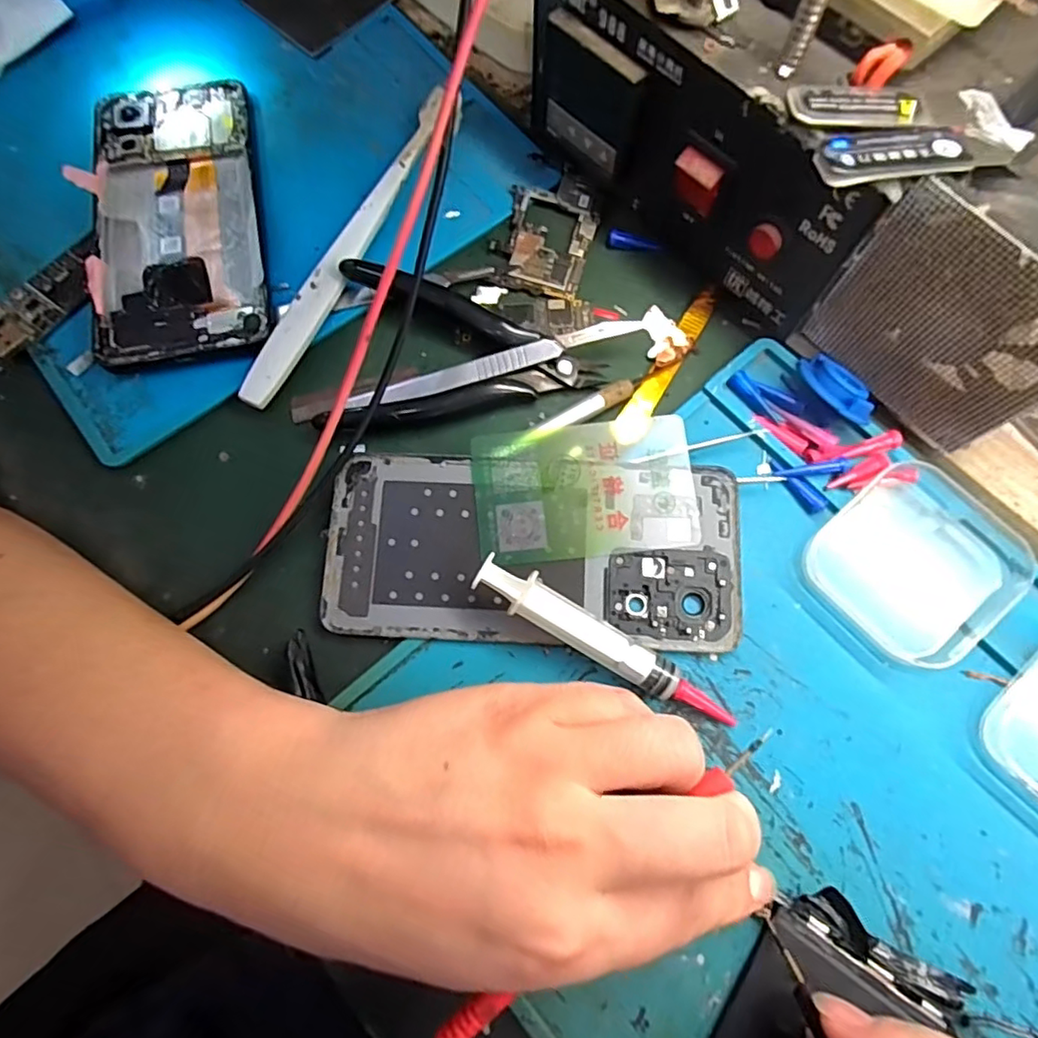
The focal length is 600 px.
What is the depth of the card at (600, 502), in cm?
23.7
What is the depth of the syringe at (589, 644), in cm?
21.2
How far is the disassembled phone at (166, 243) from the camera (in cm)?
27.1
